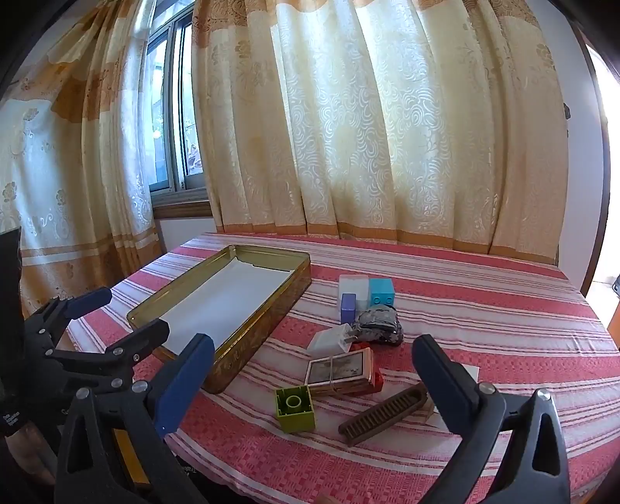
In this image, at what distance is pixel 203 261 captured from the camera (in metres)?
0.43

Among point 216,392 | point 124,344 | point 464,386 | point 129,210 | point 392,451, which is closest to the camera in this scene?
point 464,386

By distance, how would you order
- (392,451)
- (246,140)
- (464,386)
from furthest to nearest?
1. (246,140)
2. (392,451)
3. (464,386)

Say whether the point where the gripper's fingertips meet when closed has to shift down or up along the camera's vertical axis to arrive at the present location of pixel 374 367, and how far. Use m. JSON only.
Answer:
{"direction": "down", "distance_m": 0.064}

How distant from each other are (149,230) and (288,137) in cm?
78.2

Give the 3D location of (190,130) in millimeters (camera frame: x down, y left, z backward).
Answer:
(-615, 549, -836)

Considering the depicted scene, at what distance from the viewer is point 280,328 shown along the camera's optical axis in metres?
0.33

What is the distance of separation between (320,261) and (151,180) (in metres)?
0.98

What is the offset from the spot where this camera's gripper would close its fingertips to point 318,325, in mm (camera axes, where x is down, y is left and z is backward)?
(48, -7, -205)

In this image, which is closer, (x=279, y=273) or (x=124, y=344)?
(x=124, y=344)

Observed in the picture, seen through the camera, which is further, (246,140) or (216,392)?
(246,140)

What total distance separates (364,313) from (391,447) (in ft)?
0.54

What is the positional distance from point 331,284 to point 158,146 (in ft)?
3.49

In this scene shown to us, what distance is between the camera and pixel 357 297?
350 millimetres

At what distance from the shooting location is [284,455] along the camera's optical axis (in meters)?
0.17

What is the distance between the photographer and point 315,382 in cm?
22.3

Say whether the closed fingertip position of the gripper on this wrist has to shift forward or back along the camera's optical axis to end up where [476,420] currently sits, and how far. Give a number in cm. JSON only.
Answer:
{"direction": "back", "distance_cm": 7.9}

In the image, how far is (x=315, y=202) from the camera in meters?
0.61

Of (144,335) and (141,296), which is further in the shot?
(141,296)

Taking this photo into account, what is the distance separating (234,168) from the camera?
625 millimetres

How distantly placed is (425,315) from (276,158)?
51.2cm

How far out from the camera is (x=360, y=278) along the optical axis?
39.9cm

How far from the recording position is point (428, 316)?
1.079 ft

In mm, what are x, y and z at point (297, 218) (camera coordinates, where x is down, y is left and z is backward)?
(-134, 43, -654)

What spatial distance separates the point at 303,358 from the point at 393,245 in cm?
41.1

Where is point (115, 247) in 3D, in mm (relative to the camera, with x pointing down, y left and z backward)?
(-102, 1053, -944)

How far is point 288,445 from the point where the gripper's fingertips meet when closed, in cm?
14.0
